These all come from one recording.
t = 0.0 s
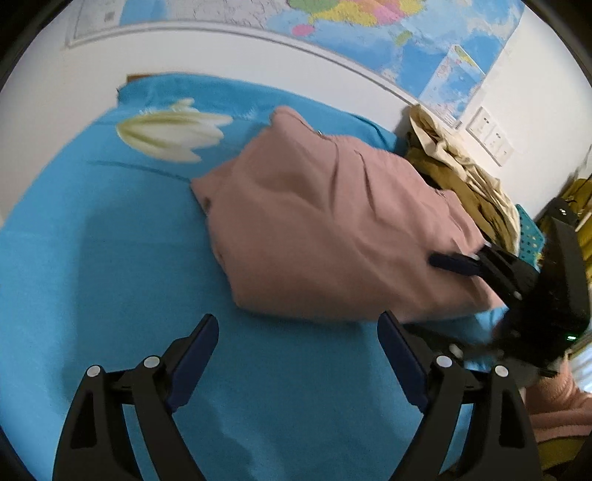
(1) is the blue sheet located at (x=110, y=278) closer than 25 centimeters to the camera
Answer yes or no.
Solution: yes
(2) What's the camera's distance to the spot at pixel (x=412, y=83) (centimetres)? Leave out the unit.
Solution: 32.9
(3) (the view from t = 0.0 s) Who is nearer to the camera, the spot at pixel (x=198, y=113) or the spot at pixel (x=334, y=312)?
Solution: spot at pixel (x=334, y=312)
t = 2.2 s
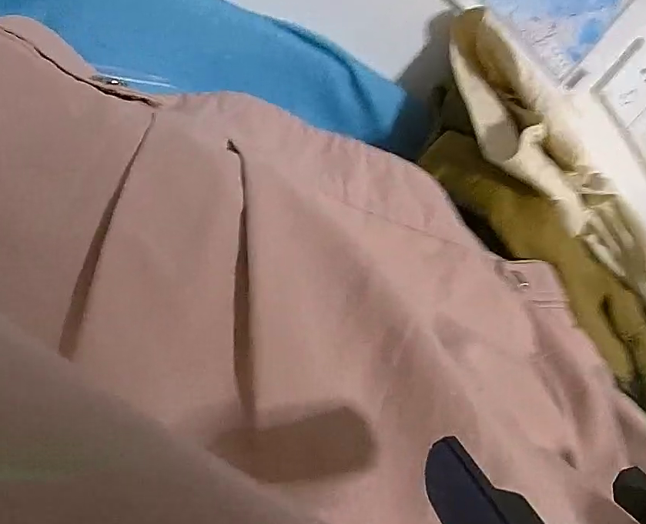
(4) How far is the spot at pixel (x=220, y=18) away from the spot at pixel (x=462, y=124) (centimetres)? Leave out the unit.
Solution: 19.7
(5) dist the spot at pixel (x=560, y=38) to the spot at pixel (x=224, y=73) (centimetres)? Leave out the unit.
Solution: 30.4
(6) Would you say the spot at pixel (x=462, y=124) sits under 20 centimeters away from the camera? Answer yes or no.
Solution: no
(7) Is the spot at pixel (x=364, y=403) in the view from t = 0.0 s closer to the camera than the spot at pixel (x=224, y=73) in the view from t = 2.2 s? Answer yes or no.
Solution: yes
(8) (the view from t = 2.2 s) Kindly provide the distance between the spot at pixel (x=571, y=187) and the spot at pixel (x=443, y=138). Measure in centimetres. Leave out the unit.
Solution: 11.2
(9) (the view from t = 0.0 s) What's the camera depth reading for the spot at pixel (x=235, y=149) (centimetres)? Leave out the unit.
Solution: 24.0
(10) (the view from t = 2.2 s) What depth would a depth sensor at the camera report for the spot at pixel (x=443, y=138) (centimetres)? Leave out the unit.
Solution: 36.6
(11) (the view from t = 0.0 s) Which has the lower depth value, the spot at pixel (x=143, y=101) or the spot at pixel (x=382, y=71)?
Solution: spot at pixel (x=143, y=101)
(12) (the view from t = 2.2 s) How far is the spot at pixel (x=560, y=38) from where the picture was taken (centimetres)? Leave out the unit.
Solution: 36.4
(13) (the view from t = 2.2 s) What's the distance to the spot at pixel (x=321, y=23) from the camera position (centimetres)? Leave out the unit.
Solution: 32.6
